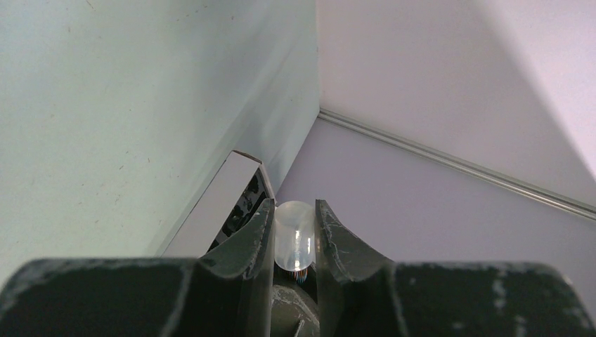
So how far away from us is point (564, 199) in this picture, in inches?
about 34.5 in

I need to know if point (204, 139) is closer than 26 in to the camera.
yes

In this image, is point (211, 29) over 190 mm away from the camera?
yes

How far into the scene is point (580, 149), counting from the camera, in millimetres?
about 703 mm

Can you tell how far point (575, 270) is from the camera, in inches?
about 32.6 in

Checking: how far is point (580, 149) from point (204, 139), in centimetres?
about 84.1 cm

